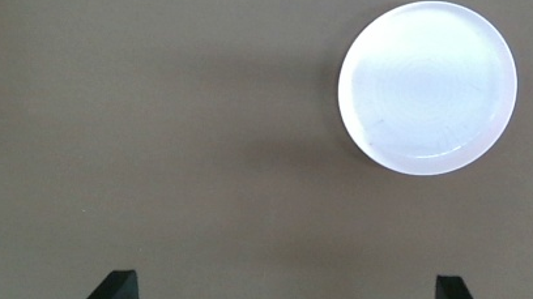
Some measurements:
(1) Test: the empty white plate width greater than 10 centimeters?
Solution: yep
(2) What's the z-distance of the empty white plate from the camera? I need it in cm. Reply in plain English.
Solution: In camera coordinates, the empty white plate has a depth of 53.6 centimeters.
